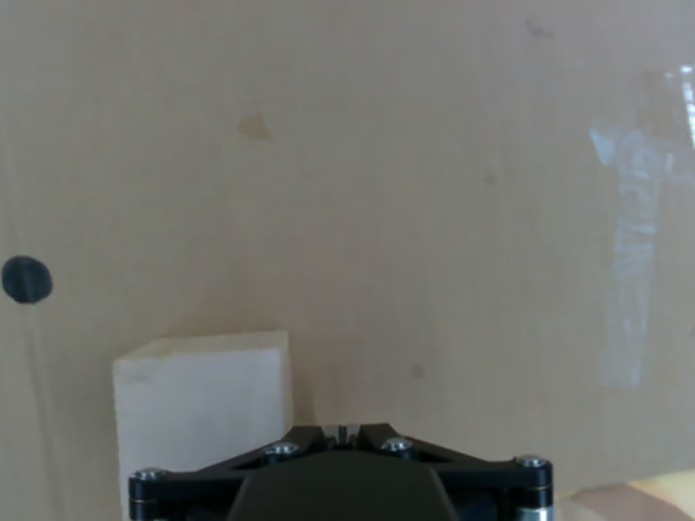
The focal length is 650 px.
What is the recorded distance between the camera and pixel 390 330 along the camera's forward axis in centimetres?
30.0

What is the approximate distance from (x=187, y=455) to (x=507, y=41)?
227 mm

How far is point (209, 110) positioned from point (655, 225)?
213 mm

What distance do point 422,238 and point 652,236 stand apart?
0.108m

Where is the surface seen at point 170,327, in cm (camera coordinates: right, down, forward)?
(-8.0, 3.1, 29.6)

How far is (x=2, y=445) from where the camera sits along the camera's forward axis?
29.3 centimetres

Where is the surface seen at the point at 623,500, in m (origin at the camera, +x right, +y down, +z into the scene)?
(0.129, 0.112, 0.307)

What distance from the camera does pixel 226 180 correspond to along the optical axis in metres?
0.298

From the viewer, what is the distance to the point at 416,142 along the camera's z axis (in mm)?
302

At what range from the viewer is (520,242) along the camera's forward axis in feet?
0.996

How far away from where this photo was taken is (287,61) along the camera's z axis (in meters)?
0.300

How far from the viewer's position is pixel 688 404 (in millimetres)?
307

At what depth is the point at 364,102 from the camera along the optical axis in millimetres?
301

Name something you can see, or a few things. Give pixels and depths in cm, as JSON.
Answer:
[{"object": "block", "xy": [201, 413], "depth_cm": 21.8}]

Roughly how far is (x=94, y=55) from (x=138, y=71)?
0.020m
